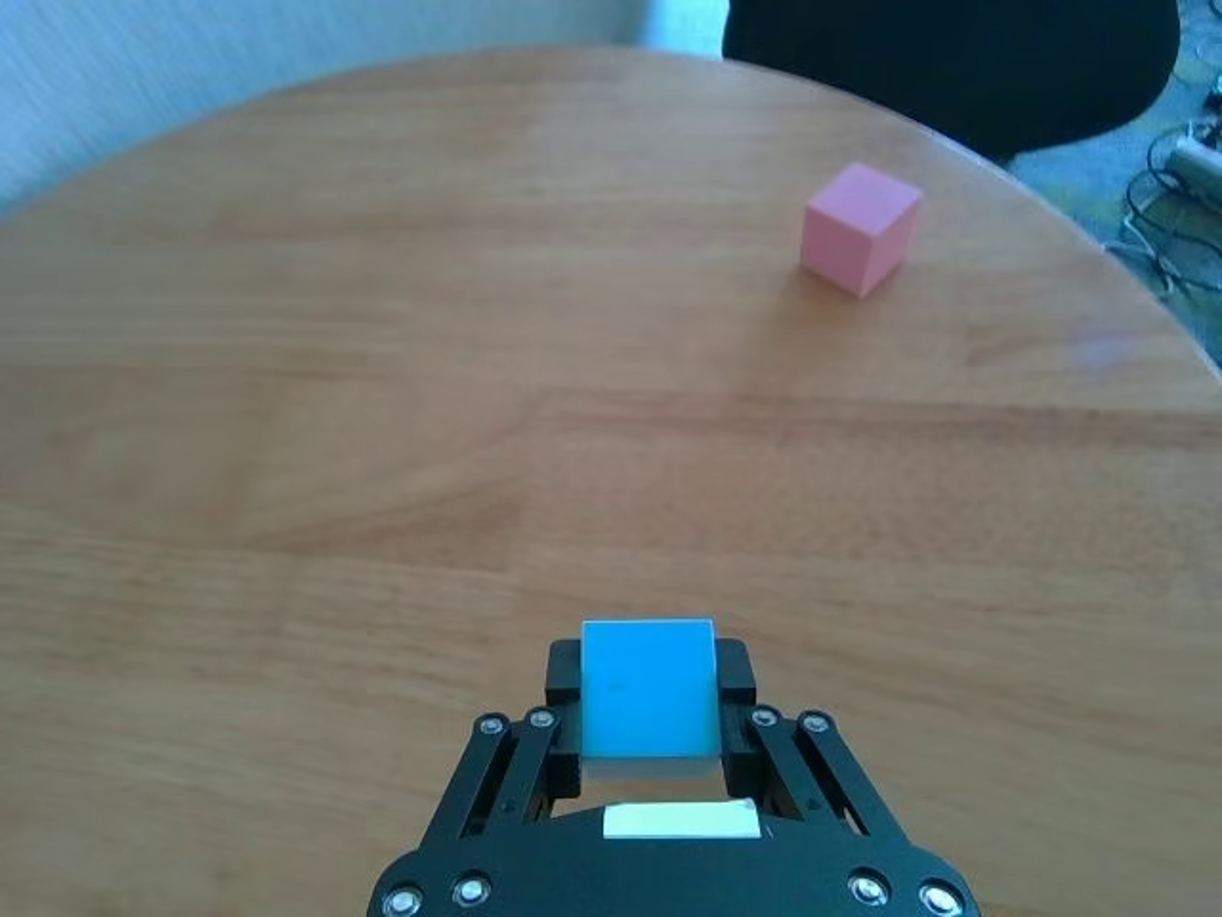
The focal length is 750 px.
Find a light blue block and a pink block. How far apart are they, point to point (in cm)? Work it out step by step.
Light blue block: at (646, 669), depth ≈ 15.9 cm
Pink block: at (860, 220), depth ≈ 26.6 cm
Gap across the image ≈ 15.5 cm
Depth gap = 26.6 - 15.9 = 10.7 cm
Straight-line distance = sqrt(gap across the image^2 + depth gap^2) = sqrt(15.5^2 + 10.7^2) = 18.8 cm
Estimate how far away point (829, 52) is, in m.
0.922
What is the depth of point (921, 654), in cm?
21.4
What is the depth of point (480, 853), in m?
0.100
